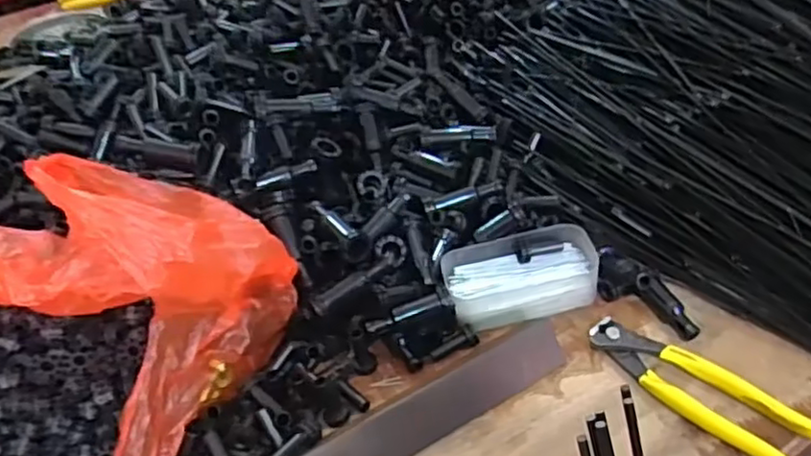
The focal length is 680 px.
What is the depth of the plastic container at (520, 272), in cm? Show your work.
Endpoints: (446, 294), (599, 257)
True size ≈ 12.6 cm
Size in pixels = √((599 − 446)² + (294 − 257)²) = 157 px
Distance from the camera = focal length × true size / size in pixels = 680 × 12.6 / 157 = 54.6 cm
